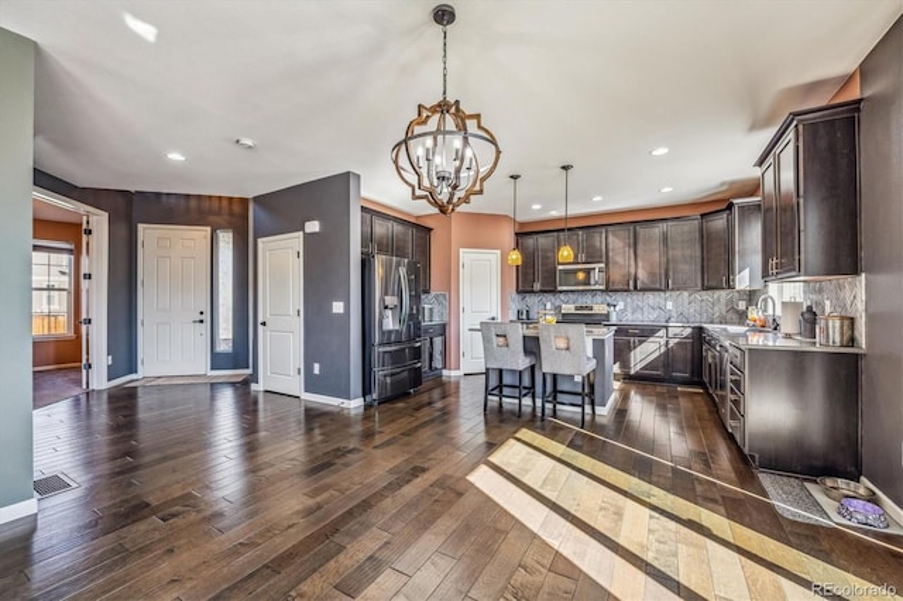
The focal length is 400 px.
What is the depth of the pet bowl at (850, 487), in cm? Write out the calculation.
Edges: (822, 487), (874, 493)
Real span ≈ 32.4 cm
Span in the image = √((874 − 822)² + (493 − 487)²) = 52 px
Distance = focal length × real span / span in the image = 400 × 32.4 / 52 = 249.2 cm
